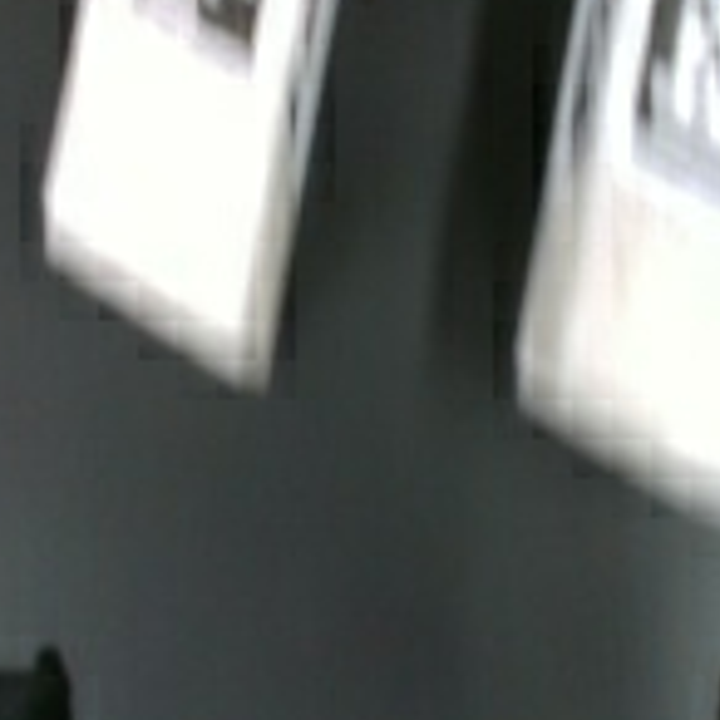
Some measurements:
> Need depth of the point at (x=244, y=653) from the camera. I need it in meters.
0.139 meters.
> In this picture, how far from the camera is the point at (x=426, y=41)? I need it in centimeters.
13.9 centimeters.
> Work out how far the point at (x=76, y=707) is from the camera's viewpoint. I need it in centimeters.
13.9 centimeters.
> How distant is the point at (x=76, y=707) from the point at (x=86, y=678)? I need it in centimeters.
0.3 centimeters.
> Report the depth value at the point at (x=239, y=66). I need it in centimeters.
11.0 centimeters.
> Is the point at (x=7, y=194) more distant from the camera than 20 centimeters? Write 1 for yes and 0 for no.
0
